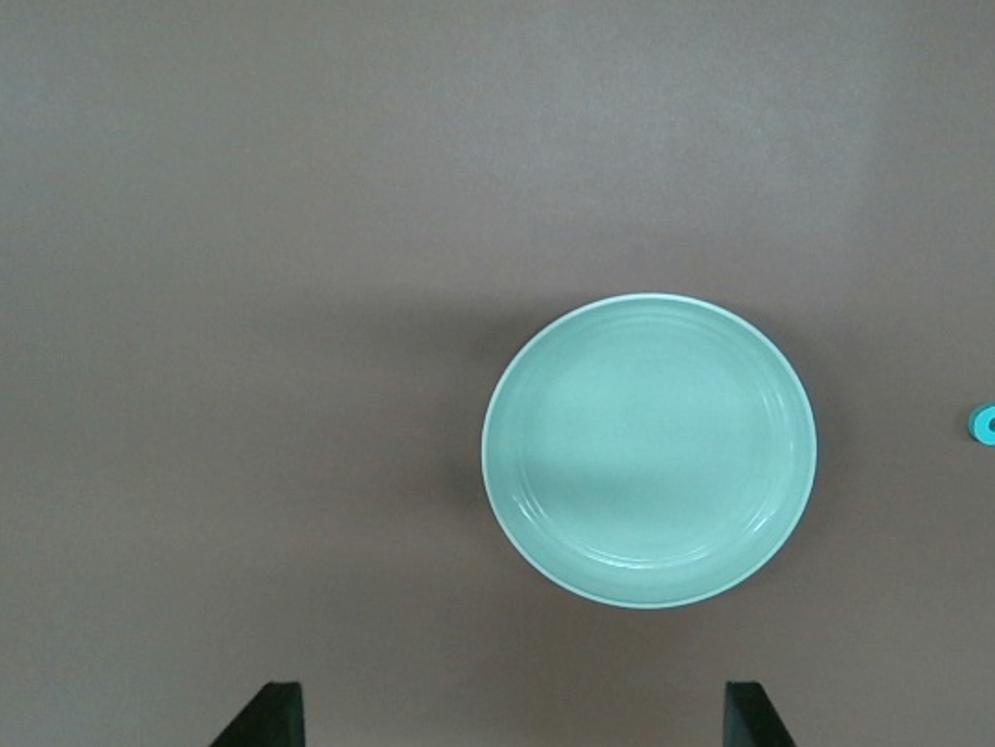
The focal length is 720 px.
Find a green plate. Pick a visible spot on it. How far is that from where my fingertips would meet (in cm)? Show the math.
Where the fingertips would meet: at (516, 697), depth ≈ 16.4 cm
Green plate: at (651, 436), depth ≈ 44.1 cm
Ahead = object depth - fingertip depth = 44.1 - 16.4 = 27.7 cm
Right of the fingertips ≈ 6.6 cm
Down from the fingertips ≈ -5.6 cm
Straight-line distance = √(ahead² + right² + down²) = √(27.7² + 6.6² + (-5.6)²) = 29.0 cm
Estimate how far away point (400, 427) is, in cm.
45.4
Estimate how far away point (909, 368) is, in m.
0.424
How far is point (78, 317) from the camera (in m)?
0.446
